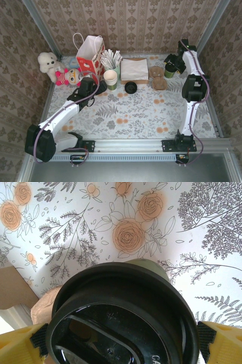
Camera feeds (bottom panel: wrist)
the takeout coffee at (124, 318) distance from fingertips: 3.0 centimeters
